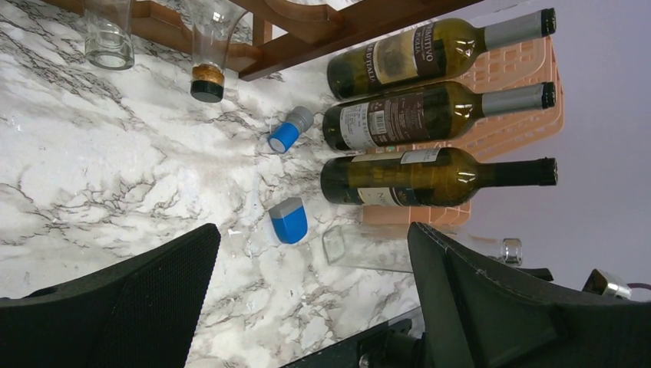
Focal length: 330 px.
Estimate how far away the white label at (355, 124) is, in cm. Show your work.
Physical span ≈ 6.0 cm
Edge pixels: (352, 107), (361, 149)
Span in the image = √((361 − 352)² + (149 − 107)²) = 43 px
Depth = focal length × physical span / span in the image = 330 × 6.0 / 43 = 46.0 cm
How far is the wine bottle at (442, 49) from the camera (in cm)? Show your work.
Physical span ≈ 29.1 cm
Edge pixels: (328, 84), (554, 16)
Span in the image = √((554 − 328)² + (84 − 16)²) = 236 px
Depth = focal length × physical span / span in the image = 330 × 29.1 / 236 = 40.7 cm
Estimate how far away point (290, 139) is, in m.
0.414
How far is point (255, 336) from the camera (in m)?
0.399
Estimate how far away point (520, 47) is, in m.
0.460
